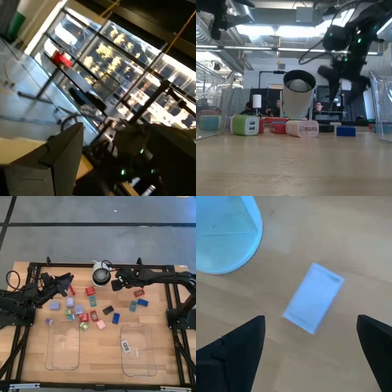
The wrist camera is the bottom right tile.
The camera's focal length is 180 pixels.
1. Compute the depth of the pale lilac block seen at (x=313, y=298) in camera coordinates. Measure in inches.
Close to 6.8 inches.
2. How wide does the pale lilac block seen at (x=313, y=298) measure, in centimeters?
Something like 3.6 centimeters.
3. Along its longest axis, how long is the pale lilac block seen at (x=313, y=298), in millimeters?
63 millimeters or so.
